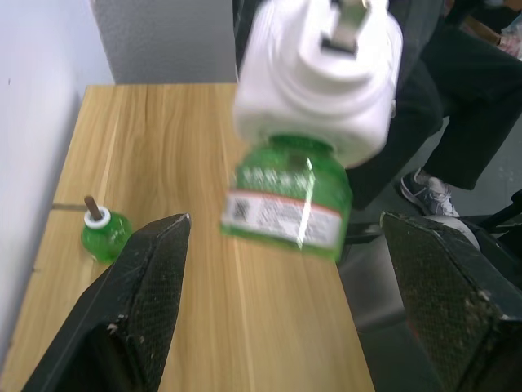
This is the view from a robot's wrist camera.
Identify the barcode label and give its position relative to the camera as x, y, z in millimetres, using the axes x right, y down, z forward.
(4, 6, 90)
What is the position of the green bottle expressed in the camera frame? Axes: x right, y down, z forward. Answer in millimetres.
(8, 1, 90)
